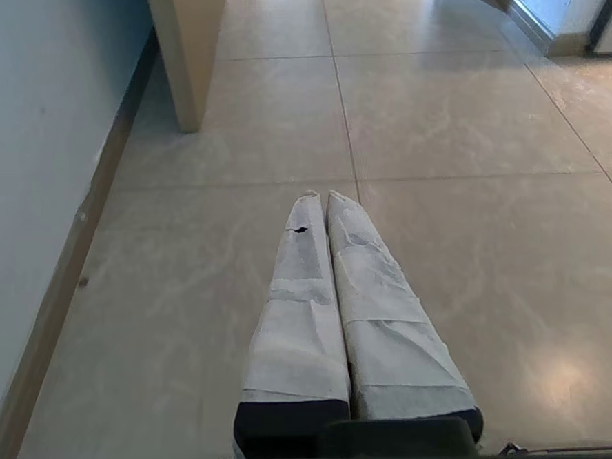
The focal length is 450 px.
**For this image, determine the depth of the surface at (x=331, y=89). Tell me briefly.**
Close to 1.330 m.

**Next: the surface at (x=263, y=143) or the surface at (x=9, y=253), which is closer to the camera? Answer in a sentence.**
It's the surface at (x=9, y=253).

**dist the surface at (x=83, y=172) to the surface at (x=318, y=71)? Tell me briefly.**
Around 0.786 m.

**Looking at this photo, what's the depth of the surface at (x=83, y=172)? Answer in a sentence.**
I'd estimate 0.920 m.

**distance from the surface at (x=488, y=126) to the surface at (x=263, y=143)? Tell me briefly.**
About 0.592 m.

**Guess how far the surface at (x=72, y=128) is from the lens. Tell me briefly.**
Roughly 0.879 m.

